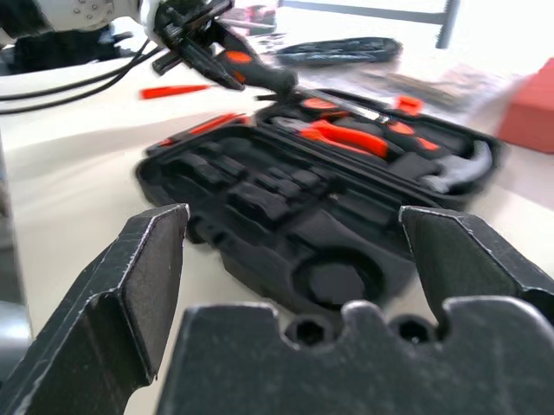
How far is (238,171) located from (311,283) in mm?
147

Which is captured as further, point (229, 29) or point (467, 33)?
point (467, 33)

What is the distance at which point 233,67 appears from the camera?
0.331m

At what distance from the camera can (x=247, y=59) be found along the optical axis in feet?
1.090

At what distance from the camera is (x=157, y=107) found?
0.489 metres

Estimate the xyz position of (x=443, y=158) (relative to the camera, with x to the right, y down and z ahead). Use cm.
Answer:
(15.7, -4.3, 32.0)

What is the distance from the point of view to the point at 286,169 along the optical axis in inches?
12.78

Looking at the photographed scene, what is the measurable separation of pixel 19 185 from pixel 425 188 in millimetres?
376

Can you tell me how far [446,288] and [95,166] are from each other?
0.367 metres

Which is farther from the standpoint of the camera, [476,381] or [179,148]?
[179,148]

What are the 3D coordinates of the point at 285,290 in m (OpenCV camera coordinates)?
(0.006, 0.049, 0.196)

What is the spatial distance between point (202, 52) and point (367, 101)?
20.6 cm

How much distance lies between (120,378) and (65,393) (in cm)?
1.2

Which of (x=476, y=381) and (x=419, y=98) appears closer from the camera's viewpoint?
(x=476, y=381)

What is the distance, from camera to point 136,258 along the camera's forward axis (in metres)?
0.064

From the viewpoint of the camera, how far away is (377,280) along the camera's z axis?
0.688 feet

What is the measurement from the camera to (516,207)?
0.994 feet

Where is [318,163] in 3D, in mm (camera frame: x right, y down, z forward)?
(40, -38, 316)

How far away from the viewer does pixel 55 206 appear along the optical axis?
0.999ft

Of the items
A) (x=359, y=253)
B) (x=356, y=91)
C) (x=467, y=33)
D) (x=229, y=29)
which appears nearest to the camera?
(x=359, y=253)

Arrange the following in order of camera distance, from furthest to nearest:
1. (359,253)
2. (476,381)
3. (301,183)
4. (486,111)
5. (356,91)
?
(356,91) → (486,111) → (301,183) → (359,253) → (476,381)

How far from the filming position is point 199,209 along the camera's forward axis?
0.286 meters

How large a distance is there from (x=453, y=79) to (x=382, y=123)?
0.690ft
